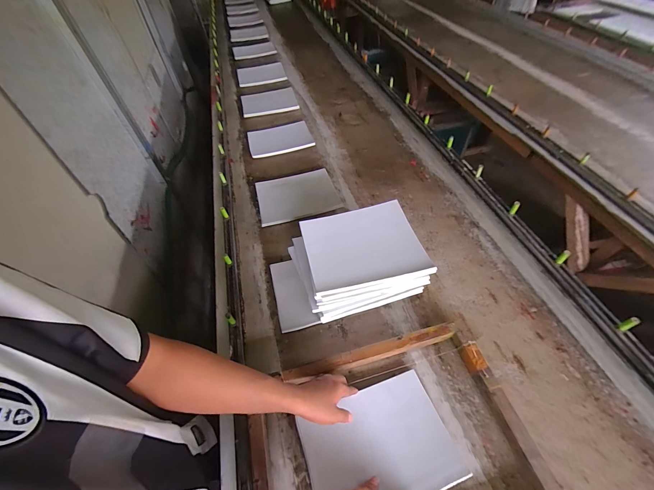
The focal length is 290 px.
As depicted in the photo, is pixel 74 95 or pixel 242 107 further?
pixel 242 107

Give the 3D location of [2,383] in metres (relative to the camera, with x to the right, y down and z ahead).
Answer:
(-0.236, 0.101, 0.209)

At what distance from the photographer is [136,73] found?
1.227m

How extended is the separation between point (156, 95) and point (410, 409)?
5.404ft

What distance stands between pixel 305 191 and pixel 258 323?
0.466 m

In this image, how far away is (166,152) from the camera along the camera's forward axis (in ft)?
4.280

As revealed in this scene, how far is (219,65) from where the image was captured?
1507 mm

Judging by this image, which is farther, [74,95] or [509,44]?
[509,44]

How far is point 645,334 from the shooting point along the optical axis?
1.157 m

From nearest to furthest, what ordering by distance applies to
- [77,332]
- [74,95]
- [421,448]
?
[77,332]
[421,448]
[74,95]

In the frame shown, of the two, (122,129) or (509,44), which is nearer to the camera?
(122,129)

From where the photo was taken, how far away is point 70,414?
244 millimetres

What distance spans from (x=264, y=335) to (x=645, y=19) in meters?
2.614

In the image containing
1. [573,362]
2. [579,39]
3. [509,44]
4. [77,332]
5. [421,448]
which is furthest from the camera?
[509,44]

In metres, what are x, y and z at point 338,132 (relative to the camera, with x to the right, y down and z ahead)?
(0.049, -0.472, 1.206)

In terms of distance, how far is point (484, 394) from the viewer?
0.608m

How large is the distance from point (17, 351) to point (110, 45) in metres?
1.350

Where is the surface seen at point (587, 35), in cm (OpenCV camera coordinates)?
(137.4, -110.7, 151.1)

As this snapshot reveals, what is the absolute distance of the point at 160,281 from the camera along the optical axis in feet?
4.543

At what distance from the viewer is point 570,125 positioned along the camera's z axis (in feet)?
3.653

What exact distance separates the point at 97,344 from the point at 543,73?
193.3 cm

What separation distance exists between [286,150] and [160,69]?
938mm

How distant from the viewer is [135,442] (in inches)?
12.11
